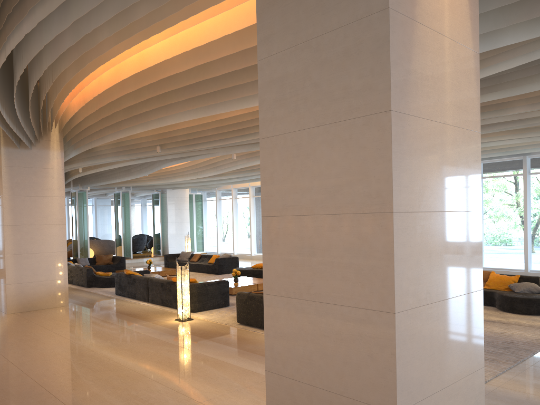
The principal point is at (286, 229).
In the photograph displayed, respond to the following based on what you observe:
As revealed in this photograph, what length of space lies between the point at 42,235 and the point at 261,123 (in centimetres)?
846

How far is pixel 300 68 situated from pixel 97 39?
2723mm

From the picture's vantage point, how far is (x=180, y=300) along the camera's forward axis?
28.7 feet

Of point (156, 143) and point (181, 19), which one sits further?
point (156, 143)

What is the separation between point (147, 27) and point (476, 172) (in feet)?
11.5

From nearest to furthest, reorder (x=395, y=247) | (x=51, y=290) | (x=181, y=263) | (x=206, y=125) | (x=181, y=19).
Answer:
(x=395, y=247) < (x=181, y=19) < (x=206, y=125) < (x=51, y=290) < (x=181, y=263)

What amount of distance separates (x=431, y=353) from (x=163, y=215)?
21.5 metres

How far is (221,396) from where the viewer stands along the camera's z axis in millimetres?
4939

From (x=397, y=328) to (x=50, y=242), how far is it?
9633mm

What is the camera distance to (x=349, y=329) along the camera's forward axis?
3.16m

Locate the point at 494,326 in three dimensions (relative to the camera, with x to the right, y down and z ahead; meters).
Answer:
(3.41, 1.59, 7.67)

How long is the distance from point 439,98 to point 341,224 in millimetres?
1127

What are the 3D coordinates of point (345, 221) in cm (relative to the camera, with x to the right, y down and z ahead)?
(40, -6, 315)

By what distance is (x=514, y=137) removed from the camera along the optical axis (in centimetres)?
1017

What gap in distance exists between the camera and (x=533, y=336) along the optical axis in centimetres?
699

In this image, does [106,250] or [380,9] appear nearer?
[380,9]

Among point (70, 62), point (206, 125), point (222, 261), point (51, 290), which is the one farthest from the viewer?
point (222, 261)

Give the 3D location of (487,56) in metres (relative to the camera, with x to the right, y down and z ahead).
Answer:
(2.32, -2.01, 5.41)

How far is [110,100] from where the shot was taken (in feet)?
24.9

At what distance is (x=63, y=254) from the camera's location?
10.7 meters

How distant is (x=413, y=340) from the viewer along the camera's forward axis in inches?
119

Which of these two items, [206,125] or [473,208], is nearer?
[473,208]

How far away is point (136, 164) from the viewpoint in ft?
50.7
